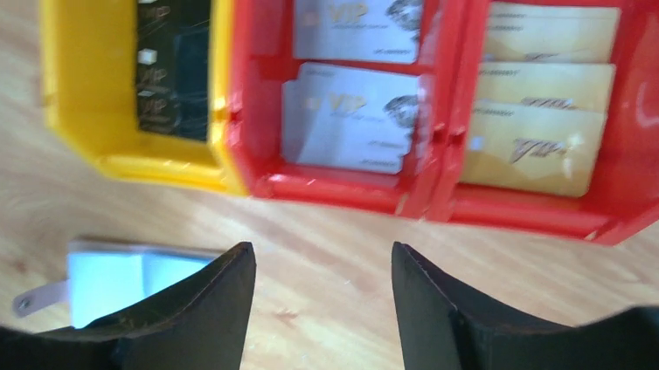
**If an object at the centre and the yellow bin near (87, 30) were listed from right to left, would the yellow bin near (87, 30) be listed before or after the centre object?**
after

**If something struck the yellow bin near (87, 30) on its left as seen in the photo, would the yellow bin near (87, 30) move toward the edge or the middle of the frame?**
the middle

